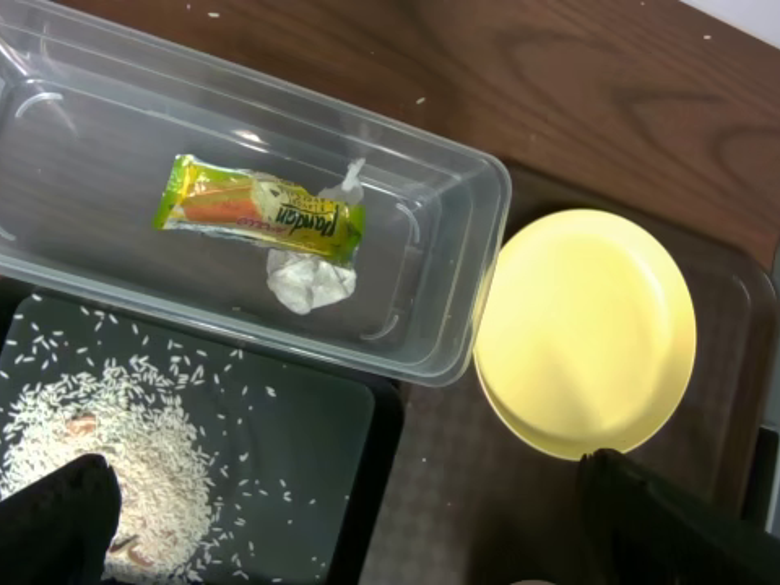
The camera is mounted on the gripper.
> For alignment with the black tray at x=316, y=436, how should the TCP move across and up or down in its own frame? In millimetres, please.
Left 19 mm, down 184 mm
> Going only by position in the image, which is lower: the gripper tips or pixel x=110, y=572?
Pixel x=110, y=572
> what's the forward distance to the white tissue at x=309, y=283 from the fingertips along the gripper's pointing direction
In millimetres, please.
Approx. 239 mm
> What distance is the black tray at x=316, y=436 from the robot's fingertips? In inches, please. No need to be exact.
Approx. 11 in
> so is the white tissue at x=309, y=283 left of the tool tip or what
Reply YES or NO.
YES
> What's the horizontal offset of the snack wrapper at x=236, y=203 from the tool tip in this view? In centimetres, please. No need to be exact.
Left 7 cm
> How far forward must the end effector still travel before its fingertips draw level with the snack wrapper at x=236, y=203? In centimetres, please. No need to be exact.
Approx. 26 cm
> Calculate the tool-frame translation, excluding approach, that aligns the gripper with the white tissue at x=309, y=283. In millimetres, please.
Left 22 mm, down 72 mm
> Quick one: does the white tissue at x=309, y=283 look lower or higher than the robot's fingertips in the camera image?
Higher
